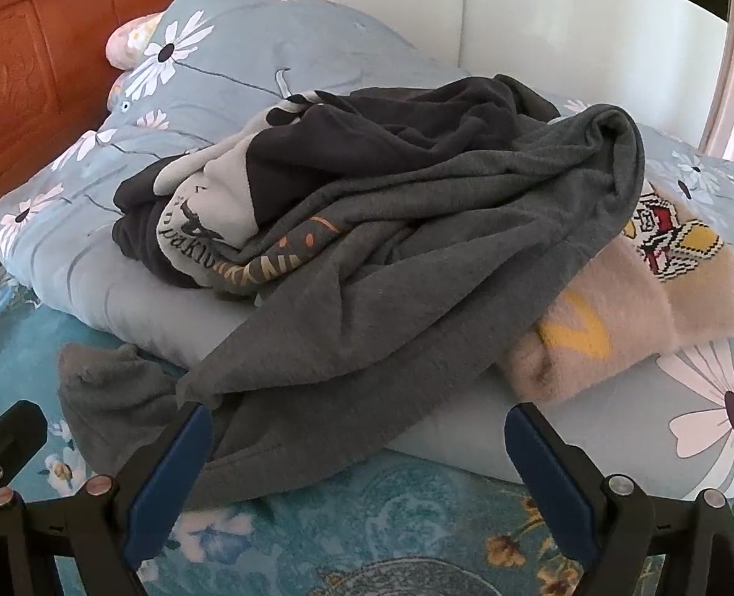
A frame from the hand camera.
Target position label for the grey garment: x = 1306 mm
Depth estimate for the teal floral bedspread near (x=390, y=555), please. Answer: approximately 21.2 centimeters
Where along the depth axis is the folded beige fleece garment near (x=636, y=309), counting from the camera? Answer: approximately 21.6 centimeters
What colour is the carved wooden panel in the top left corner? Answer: Reddish brown
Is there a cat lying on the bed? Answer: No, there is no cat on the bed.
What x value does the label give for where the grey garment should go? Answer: The label gives an x value of 1306 mm.
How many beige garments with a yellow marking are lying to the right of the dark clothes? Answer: There is one beige garment there.
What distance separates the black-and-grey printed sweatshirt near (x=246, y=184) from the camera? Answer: approximately 23.4 centimeters
